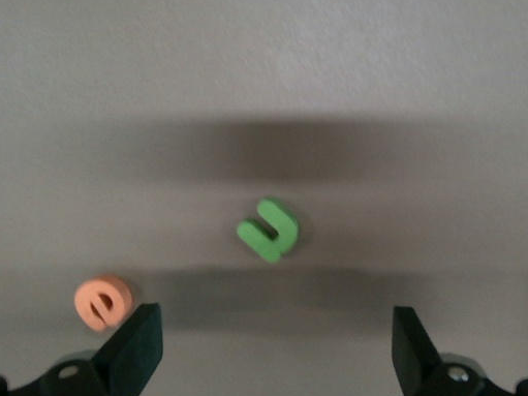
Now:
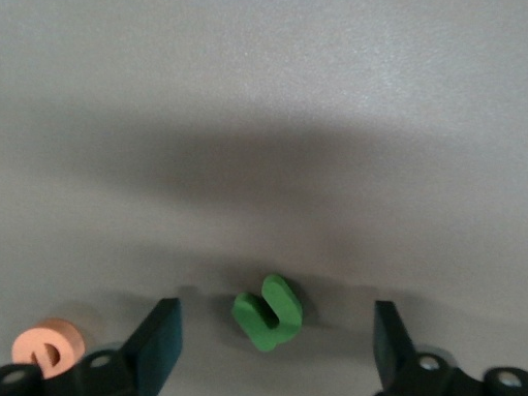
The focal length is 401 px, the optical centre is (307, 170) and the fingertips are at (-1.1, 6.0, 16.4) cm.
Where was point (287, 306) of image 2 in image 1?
[282, 219]
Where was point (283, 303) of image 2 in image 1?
[278, 217]
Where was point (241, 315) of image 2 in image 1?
[246, 235]
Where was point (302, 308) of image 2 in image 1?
[297, 220]
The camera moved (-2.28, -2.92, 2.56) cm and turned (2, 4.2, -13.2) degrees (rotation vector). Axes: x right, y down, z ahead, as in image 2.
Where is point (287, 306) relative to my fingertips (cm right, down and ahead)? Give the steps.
In image 1: (282, 219)
Lens distortion: small
With the camera's turn undone = (282, 219) rotated by (-2, -4.2, 13.2) degrees = (240, 223)
Shift in y = 223 − 306 = -83 px
Pixels from centre = 223 − 170 = 53 px
Depth = (focal length × move down − pixels from centre × move ahead) / shift = (401 × (-2.92) − 53 × 2.56) / (-83) = (-1170.92 − 135.68) / (-83) = -1306.6 / (-83) = 15.7 cm
Right of the camera = (x − centre x) × depth / focal length = (287 − 307) × 15.7 / 401 = -0.8 cm
Down from the camera = (y − centre y) × depth / focal length = (306 − 170) × 15.7 / 401 = 5.3 cm
Offset = (right, down, depth) − fingertips = (-0.8, 5.3, 15.7) − (-1.1, 6.0, 16.4) = (0.3, -0.7, -0.7) cm
Between the fingers? yes
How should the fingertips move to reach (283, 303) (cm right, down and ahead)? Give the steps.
In image 1: (278, 217)
Lens distortion: small
With the camera's turn undone = (278, 217) rotated by (-2, -4.2, 13.2) degrees = (237, 220)
Shift in y = 220 − 303 = -83 px
Pixels from centre = 220 − 170 = 50 px
Depth = (focal length × move down − pixels from centre × move ahead) / shift = (401 × (-2.92) − 50 × 2.56) / (-83) = (-1170.92 − 128) / (-83) = -1298.92 / (-83) = 15.6 cm
Right of the camera = (x − centre x) × depth / focal length = (283 − 307) × 15.6 / 401 = -0.9 cm
Down from the camera = (y − centre y) × depth / focal length = (303 − 170) × 15.6 / 401 = 5.2 cm
Offset = (right, down, depth) − fingertips = (-0.9, 5.2, 15.6) − (-1.1, 6.0, 16.4) = (0.2, -0.8, -0.8) cm
Between the fingers? yes
